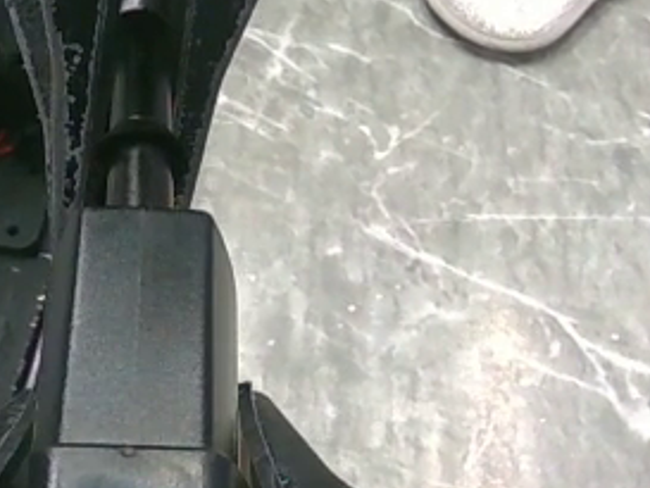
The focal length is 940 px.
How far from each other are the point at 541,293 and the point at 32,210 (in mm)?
270

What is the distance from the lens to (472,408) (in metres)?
0.457

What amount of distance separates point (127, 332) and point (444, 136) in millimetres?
442

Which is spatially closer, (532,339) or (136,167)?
(136,167)

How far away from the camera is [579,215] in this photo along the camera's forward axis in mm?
509

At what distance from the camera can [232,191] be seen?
51.6 centimetres

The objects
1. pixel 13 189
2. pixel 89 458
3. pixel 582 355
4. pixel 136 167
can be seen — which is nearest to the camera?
pixel 89 458

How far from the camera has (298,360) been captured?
467 millimetres

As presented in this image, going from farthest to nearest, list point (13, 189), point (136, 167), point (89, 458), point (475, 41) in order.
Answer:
point (475, 41)
point (13, 189)
point (136, 167)
point (89, 458)

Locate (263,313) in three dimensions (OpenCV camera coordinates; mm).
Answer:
(-32, 35, 480)

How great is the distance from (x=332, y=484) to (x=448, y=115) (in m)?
0.452

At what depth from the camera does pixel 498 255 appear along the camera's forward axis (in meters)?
0.497

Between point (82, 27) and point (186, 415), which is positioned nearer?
point (186, 415)

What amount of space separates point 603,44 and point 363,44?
133mm

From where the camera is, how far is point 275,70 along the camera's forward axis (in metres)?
0.557

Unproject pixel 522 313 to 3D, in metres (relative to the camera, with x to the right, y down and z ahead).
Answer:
(0.095, 0.035, 0.481)

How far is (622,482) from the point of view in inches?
17.35

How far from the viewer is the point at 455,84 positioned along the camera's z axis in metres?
0.550

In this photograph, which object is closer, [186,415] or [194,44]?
[186,415]

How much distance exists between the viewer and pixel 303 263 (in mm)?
495

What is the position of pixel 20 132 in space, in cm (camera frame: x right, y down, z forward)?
(-17.2, -6.4, 51.4)

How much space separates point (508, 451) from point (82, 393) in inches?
14.67
